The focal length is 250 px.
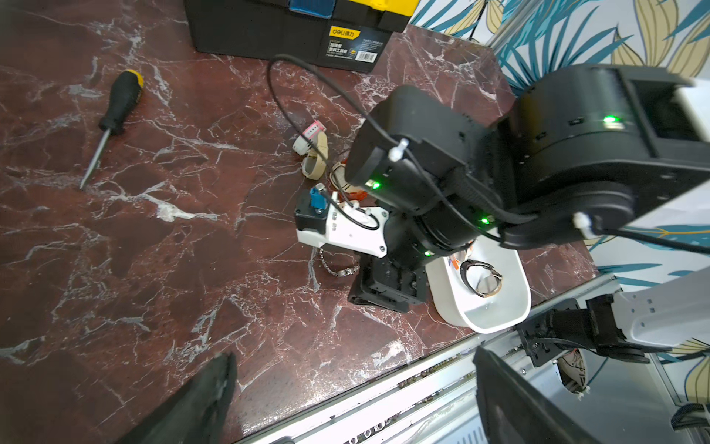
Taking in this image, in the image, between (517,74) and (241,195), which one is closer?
(241,195)

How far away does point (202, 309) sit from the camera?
11.29 inches

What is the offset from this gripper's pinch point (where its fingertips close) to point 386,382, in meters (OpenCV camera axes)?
(0.044, 0.156, 0.243)

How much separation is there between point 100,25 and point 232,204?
0.998 ft

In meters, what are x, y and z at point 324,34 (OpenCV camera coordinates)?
(-0.050, -0.296, 0.420)

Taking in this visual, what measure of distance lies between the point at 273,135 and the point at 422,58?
466 mm

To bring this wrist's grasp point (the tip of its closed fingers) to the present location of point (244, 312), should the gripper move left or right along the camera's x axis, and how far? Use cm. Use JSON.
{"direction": "left", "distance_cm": 13.4}

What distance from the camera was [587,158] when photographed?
11.6cm

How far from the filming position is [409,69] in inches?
23.52

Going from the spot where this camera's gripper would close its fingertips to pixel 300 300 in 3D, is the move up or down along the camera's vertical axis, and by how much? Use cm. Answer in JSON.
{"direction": "down", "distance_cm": 4.9}

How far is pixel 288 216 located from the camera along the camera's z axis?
363 mm

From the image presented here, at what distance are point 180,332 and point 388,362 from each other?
0.854 feet

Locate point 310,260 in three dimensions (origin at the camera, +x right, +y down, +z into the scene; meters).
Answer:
(-0.063, 0.053, 0.353)

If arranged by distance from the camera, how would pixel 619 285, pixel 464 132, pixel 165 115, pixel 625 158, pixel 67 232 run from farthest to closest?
pixel 619 285 → pixel 165 115 → pixel 67 232 → pixel 464 132 → pixel 625 158

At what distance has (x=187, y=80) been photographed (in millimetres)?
371

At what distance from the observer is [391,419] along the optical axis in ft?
1.069

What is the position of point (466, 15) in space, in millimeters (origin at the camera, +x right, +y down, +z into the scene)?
(330, -568, 731)

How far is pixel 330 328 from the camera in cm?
33.4

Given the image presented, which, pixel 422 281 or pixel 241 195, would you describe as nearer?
pixel 422 281

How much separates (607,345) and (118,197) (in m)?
0.706

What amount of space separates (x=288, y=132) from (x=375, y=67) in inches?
10.93

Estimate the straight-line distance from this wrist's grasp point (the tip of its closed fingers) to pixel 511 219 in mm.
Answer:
116

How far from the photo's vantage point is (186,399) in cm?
6.9

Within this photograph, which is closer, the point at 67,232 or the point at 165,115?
the point at 67,232

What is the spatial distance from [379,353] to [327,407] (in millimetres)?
90

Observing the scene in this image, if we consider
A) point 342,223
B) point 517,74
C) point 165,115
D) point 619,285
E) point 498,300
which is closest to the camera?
point 342,223

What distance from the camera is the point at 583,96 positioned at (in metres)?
0.129
